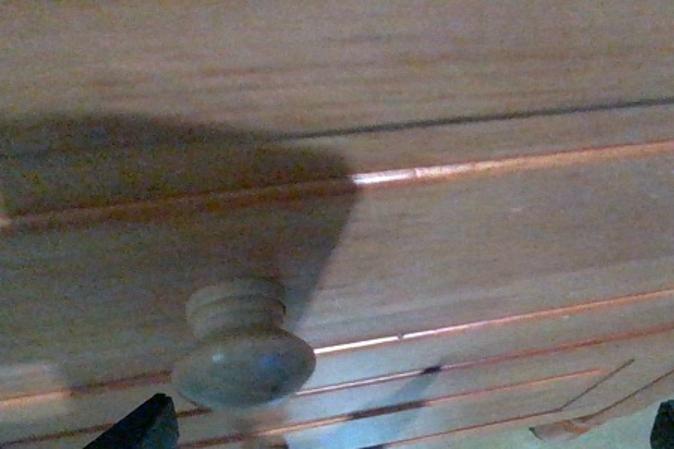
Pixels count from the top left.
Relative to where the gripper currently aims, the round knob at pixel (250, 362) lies 2.4 cm to the left and 2.1 cm up.
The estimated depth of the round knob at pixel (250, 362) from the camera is 8.1 cm.
